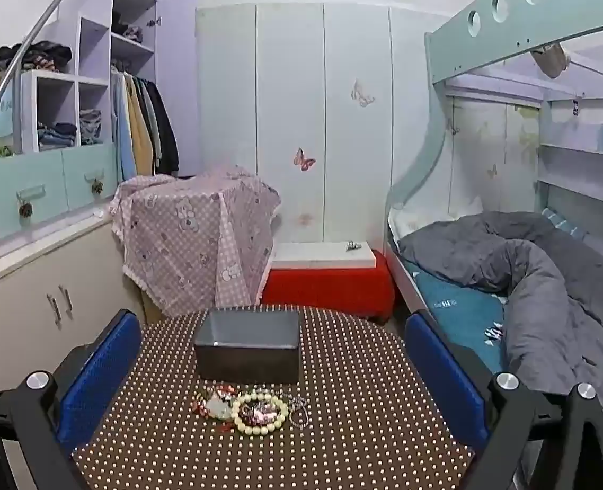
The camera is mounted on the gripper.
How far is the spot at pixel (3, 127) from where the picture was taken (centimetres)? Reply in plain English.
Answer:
From the lens, the spot at pixel (3, 127) is about 72.5 centimetres away.
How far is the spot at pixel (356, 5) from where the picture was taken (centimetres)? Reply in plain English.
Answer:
From the lens, the spot at pixel (356, 5) is about 152.5 centimetres away.
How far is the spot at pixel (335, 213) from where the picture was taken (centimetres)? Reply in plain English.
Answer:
From the lens, the spot at pixel (335, 213) is about 193.5 centimetres away.
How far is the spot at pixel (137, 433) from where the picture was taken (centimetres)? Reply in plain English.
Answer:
From the lens, the spot at pixel (137, 433) is about 31.8 centimetres away.
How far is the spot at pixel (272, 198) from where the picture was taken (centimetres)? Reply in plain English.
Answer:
From the lens, the spot at pixel (272, 198) is about 175.3 centimetres away.
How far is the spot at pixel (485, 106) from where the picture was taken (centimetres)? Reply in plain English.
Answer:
From the lens, the spot at pixel (485, 106) is about 167.7 centimetres away.
